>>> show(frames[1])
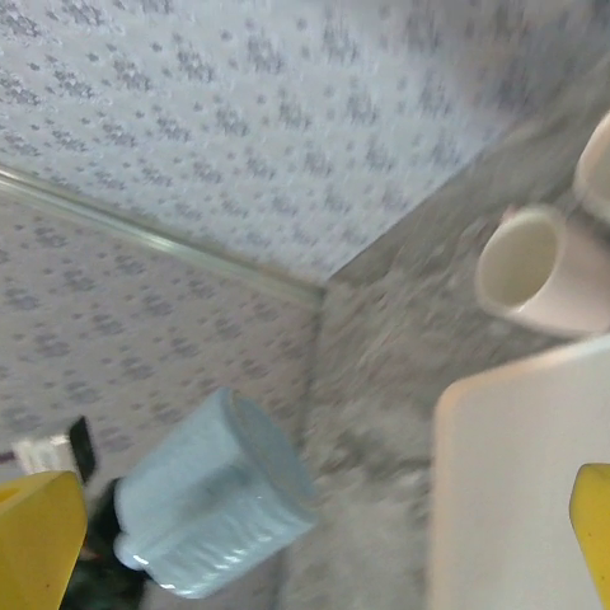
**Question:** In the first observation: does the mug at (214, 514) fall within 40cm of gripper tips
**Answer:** yes

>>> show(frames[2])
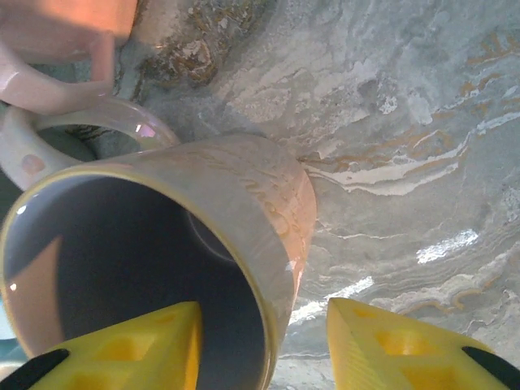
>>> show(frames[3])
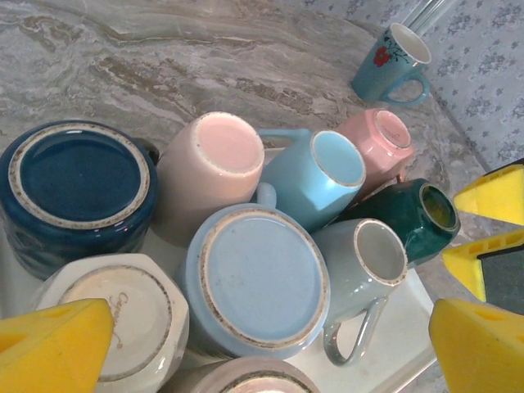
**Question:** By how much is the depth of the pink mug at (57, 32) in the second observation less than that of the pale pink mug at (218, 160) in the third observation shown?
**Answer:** 7.5cm

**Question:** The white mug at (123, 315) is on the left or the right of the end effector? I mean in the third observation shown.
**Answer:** left

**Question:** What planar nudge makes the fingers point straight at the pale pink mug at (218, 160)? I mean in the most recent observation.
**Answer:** 3.3cm left, 0.3cm up

